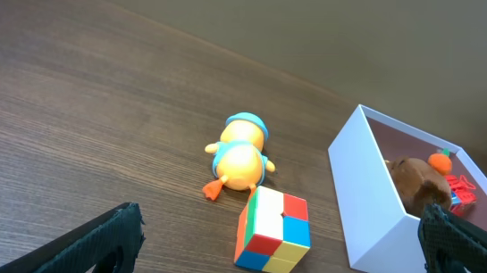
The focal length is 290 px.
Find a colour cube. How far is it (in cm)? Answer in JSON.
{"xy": [272, 242], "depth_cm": 22.7}
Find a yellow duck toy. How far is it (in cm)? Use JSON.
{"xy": [240, 164], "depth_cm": 29.2}
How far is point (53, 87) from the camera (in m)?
0.317
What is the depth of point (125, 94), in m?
0.359
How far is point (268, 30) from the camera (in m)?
0.578
